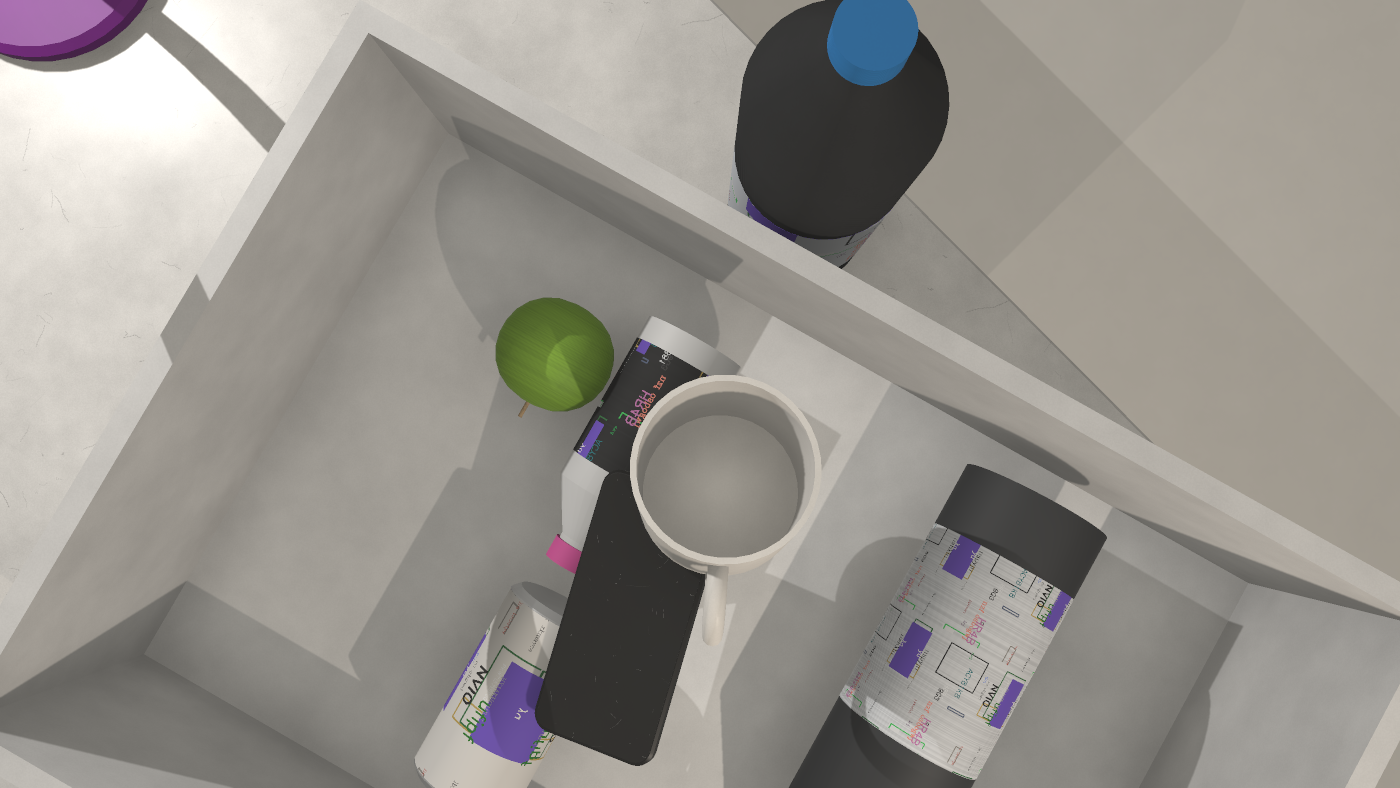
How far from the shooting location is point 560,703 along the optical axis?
594mm

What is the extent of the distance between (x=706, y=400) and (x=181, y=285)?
365 mm

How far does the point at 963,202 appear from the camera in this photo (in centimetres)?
164.1

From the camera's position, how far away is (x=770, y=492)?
0.582 m

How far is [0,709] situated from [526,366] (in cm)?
31.0

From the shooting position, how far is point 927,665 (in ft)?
1.931

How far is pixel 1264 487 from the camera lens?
1.620 metres

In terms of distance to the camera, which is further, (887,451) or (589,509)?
(887,451)

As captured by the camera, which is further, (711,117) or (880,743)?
(711,117)

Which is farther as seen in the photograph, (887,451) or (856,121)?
(887,451)

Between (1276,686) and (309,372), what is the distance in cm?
59.3

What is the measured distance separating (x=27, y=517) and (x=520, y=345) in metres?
0.342

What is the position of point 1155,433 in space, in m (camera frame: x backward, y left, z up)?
(-1.624, -0.683, -0.059)

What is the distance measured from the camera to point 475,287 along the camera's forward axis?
0.682 meters

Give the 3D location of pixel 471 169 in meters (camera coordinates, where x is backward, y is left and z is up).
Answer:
(-0.686, 0.145, 0.142)

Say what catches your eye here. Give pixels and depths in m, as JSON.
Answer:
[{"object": "mug", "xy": [724, 480], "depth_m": 0.584}, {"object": "can", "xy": [497, 700], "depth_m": 0.605}]

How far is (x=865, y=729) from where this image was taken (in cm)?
59.4

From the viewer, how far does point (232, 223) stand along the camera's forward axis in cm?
51.6
